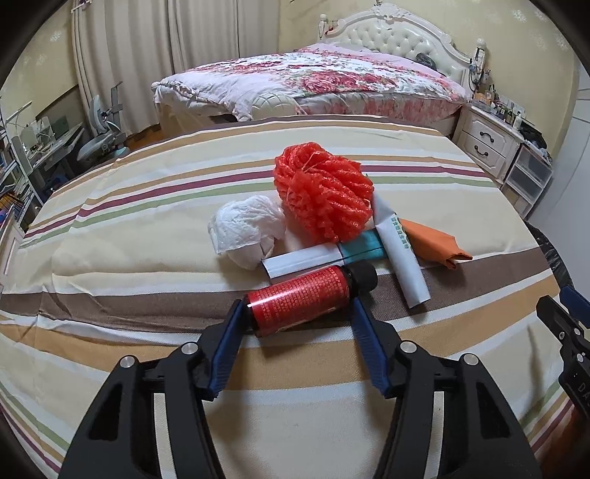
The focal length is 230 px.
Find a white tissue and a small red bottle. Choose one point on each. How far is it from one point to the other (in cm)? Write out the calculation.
White tissue: at (244, 230), depth: about 12.0 cm
Small red bottle: at (279, 306), depth: about 10.5 cm
Difference in the image plane: about 4.2 cm
Depth difference = 12.0 - 10.5 = 1.5 cm
Distance = sqrt(difference in the image plane^2 + depth difference^2) = sqrt(4.2^2 + 1.5^2) = 4.5 cm
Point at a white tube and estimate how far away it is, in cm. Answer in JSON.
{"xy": [394, 240], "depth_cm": 13.3}
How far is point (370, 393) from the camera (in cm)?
9.5
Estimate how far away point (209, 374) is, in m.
0.063
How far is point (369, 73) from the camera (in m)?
0.648
